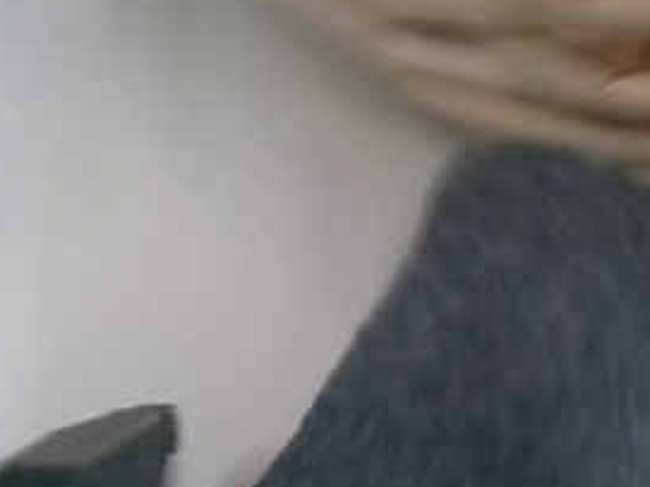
the spot at (444,473) z distance from camera = 0.083 m
depth at the spot at (524,301) = 0.094 m
range the spot at (648,425) to the spot at (454,373) = 0.019 m
the spot at (552,394) depth (from camera) = 0.087 m
depth reading for the spot at (411,37) = 0.133 m
depth to the spot at (648,425) = 0.087 m
estimated depth of the spot at (171,469) = 0.098 m
lens-to-spot at (454,373) distance = 0.090 m
